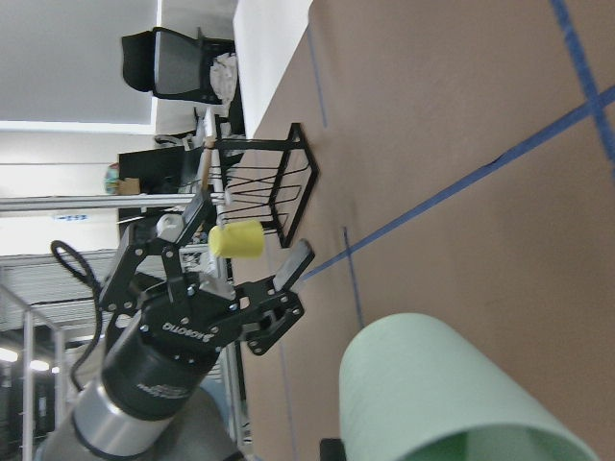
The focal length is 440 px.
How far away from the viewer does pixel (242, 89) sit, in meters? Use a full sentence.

Pixel (242, 89) lies at roughly 1.609 m from the camera.

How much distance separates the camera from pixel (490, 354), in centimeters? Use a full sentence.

Pixel (490, 354) sits 41.0 cm from the camera.

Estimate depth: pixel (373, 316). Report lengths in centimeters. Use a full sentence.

The camera sees pixel (373, 316) at a depth of 60.6 cm.

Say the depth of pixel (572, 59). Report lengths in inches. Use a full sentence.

From the lens, pixel (572, 59) is about 12.6 in away.

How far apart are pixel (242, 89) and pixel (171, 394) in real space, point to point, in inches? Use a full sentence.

The actual distance between pixel (242, 89) and pixel (171, 394) is close to 56.4 in.

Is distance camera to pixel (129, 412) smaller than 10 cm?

no

